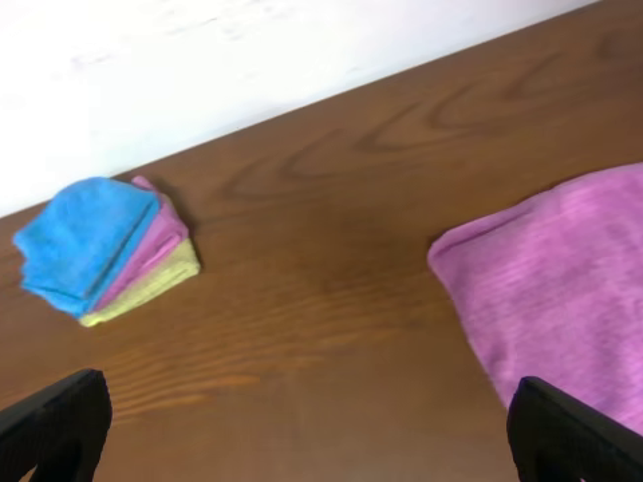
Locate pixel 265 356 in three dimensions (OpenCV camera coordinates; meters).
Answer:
(-0.060, 0.124, 0.465)

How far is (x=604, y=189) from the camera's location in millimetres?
482

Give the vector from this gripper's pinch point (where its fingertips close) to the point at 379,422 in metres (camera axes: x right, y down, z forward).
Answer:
(0.060, 0.140, 0.322)

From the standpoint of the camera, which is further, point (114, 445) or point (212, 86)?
point (212, 86)

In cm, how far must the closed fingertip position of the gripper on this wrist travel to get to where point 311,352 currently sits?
37.4

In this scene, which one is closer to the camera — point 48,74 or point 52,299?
point 52,299

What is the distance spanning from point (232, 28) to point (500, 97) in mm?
355

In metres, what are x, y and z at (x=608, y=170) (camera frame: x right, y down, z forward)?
(0.317, -0.078, 0.488)

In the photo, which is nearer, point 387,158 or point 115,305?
point 115,305

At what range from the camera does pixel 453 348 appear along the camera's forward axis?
437 mm

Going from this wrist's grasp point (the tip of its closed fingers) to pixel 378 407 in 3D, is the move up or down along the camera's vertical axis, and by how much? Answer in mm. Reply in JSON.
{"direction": "down", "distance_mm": 128}

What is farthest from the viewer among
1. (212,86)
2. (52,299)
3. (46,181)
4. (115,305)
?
(46,181)

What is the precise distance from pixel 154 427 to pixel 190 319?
12.0 cm

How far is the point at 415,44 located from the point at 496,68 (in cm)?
11.7

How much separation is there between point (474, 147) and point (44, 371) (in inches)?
23.05

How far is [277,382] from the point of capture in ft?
1.479

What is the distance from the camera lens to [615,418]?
38.2cm

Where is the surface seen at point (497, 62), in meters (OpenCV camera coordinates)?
(0.240, -0.245, 0.601)

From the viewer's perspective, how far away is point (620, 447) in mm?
65

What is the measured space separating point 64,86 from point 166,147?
0.158 m

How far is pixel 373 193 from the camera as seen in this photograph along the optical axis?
539mm

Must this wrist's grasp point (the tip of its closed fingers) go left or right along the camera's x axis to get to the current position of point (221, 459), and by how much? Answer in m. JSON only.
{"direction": "left", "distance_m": 0.095}

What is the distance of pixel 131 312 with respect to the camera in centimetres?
51.8

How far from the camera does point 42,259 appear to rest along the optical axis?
1.543 ft

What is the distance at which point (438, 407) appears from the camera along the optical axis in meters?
0.415

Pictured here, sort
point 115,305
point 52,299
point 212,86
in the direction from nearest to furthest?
1. point 52,299
2. point 115,305
3. point 212,86

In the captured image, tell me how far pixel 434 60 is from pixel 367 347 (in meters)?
0.421
